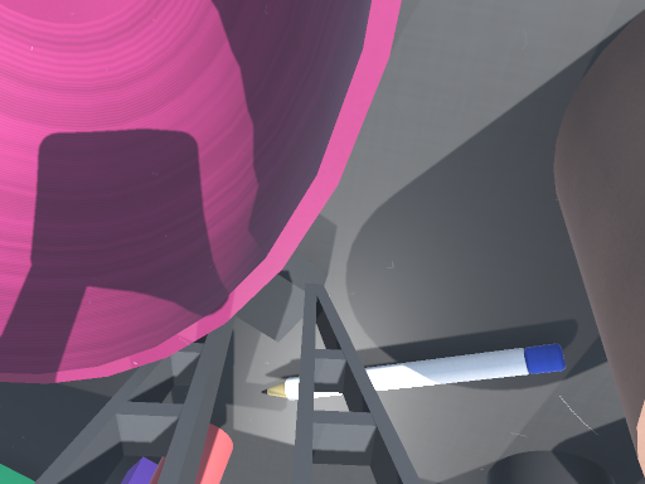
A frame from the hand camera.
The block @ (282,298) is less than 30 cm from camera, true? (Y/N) Y
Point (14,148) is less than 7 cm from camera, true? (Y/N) N
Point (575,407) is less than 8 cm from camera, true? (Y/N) N
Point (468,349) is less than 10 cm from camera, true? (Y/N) N
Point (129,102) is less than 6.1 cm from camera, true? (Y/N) N
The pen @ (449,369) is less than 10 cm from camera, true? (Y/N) N
